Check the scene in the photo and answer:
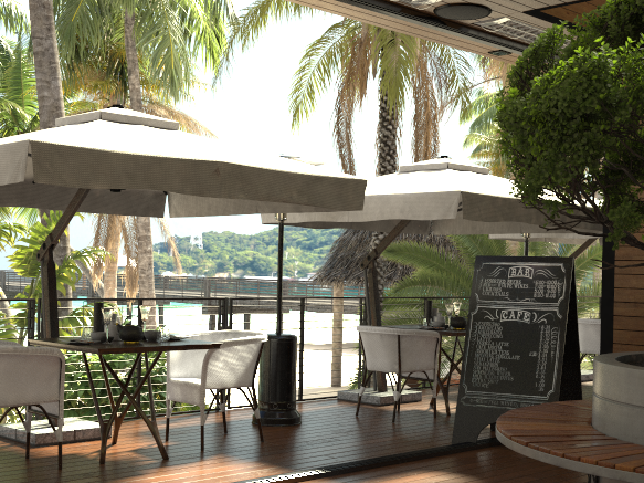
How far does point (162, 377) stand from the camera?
13.3 meters

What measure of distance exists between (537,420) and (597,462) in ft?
3.42

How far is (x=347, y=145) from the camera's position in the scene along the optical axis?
16.9 meters

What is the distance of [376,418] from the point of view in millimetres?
8297

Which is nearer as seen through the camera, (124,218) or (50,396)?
(50,396)

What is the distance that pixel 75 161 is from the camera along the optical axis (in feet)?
17.0

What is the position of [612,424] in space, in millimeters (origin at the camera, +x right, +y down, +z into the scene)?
(1329, 839, 4387)

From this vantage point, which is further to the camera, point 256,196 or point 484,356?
point 484,356

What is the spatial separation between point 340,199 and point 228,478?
6.28 ft

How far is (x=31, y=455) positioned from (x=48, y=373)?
81 centimetres

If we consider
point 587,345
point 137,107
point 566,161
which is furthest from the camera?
point 137,107

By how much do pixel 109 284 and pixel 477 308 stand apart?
23.8 m

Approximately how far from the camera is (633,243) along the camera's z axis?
4597 mm

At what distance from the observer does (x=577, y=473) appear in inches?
240

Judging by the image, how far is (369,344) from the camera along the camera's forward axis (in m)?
8.27

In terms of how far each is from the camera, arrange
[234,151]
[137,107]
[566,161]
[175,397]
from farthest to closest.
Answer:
[137,107] → [175,397] → [234,151] → [566,161]

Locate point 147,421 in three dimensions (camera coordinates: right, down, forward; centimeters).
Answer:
(-115, 119, 650)

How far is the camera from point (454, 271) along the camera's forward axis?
15.7 metres

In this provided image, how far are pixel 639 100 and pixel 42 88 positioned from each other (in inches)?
466

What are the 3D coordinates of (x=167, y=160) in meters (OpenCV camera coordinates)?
(-0.86, -0.45, 5.55)

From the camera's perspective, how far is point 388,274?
24.6 m

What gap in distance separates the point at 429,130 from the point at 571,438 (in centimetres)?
1194
